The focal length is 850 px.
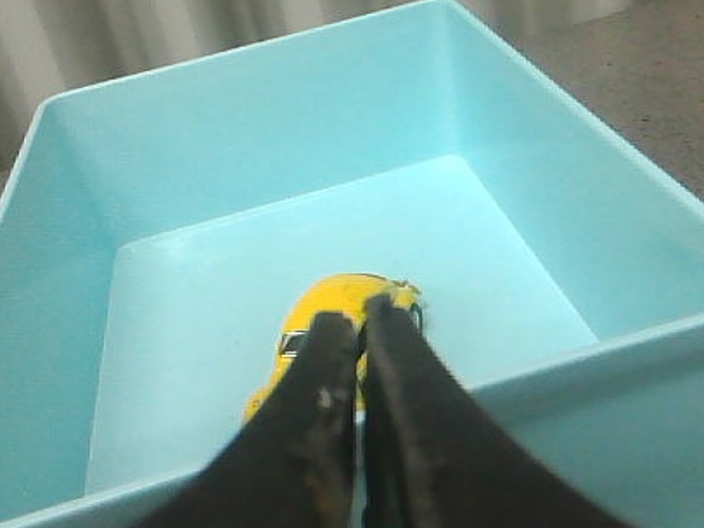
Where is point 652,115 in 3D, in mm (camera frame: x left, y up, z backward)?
(-191, 94, -536)

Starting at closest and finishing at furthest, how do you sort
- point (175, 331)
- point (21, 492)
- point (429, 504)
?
1. point (429, 504)
2. point (21, 492)
3. point (175, 331)

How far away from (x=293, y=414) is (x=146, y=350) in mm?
355

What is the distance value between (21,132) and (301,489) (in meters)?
0.680

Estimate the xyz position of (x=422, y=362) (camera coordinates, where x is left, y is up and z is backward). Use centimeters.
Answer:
(-0.8, -1.1, -9.7)

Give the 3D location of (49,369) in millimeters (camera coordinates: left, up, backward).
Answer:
(122, -42, -353)

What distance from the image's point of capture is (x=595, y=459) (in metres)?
0.240

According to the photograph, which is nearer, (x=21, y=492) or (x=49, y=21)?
(x=21, y=492)

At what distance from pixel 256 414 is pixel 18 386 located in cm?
26.2

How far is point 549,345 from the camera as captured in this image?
368 millimetres

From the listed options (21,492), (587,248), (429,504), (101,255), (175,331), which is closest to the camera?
(429,504)

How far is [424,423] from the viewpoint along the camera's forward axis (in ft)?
0.273

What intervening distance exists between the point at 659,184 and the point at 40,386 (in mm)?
238

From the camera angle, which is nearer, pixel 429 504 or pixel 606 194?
pixel 429 504

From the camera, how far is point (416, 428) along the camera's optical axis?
8.2 cm

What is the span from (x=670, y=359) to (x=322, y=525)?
0.592 ft

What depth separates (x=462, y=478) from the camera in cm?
7.4

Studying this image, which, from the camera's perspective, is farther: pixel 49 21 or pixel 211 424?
pixel 49 21

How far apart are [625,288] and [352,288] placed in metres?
0.109

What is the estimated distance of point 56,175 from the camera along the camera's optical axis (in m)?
0.439

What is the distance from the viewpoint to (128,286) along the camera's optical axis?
18.68 inches

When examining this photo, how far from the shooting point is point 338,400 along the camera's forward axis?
0.087 meters

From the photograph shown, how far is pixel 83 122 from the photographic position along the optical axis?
18.58 inches
